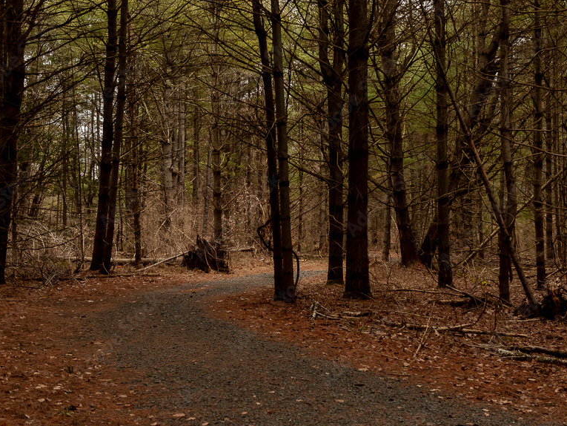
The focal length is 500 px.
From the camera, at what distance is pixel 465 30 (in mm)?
13338

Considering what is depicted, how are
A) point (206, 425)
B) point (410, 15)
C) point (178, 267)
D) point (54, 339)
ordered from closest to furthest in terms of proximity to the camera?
point (206, 425) → point (54, 339) → point (410, 15) → point (178, 267)

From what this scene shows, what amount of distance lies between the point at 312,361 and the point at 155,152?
16.0 metres

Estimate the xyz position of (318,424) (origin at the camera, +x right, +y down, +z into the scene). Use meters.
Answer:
(0.32, 1.91, 4.50)

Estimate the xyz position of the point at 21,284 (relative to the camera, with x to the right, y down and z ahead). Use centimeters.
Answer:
(-600, 164, 1175)

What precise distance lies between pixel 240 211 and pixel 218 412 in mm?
17411

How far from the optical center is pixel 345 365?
6292 mm

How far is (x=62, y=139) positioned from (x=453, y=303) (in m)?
15.3

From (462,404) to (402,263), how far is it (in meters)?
11.4

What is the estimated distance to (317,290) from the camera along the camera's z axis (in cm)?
1207

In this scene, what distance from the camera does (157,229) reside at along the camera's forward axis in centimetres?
2001

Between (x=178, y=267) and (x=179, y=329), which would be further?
(x=178, y=267)

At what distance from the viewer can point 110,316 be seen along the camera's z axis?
361 inches

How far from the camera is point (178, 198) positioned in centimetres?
2440

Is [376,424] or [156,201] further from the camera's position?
[156,201]

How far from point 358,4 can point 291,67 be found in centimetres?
197

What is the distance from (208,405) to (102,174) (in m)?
11.5

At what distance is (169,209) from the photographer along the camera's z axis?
21.2 m

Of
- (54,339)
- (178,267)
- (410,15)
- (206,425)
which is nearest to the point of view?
(206,425)

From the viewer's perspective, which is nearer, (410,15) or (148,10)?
(410,15)

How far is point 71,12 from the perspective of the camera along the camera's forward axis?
640 centimetres

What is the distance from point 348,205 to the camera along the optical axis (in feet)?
33.1

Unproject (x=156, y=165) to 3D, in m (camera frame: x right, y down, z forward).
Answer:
(-7.14, -2.66, 28.59)
